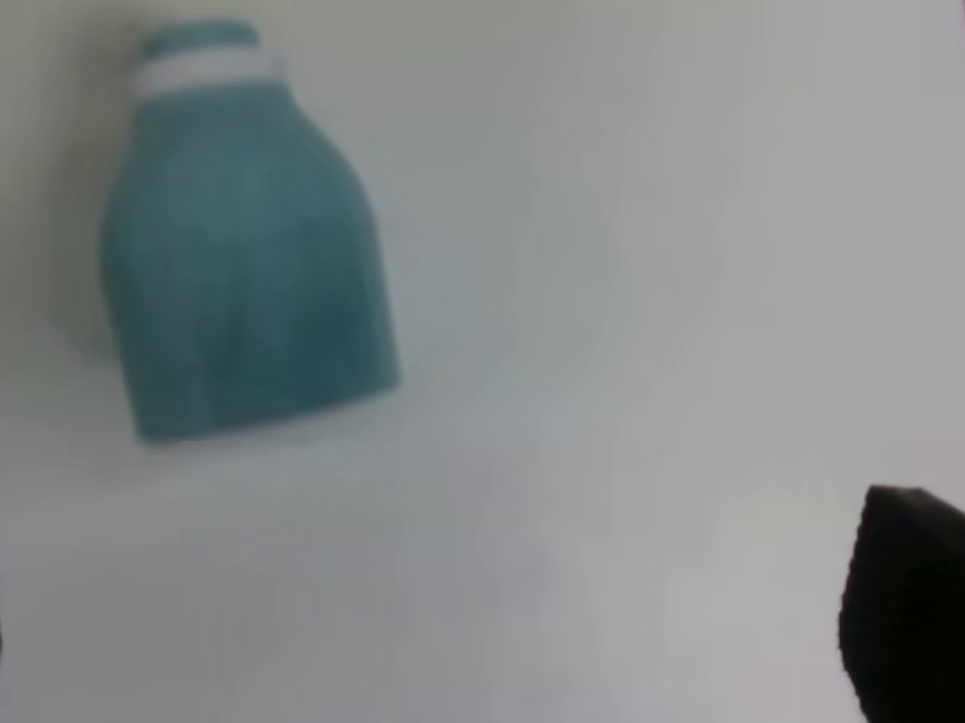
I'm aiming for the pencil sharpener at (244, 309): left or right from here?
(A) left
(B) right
(A) left
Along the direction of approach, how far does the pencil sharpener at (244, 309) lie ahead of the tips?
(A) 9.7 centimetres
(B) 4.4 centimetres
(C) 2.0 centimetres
(A) 9.7 centimetres
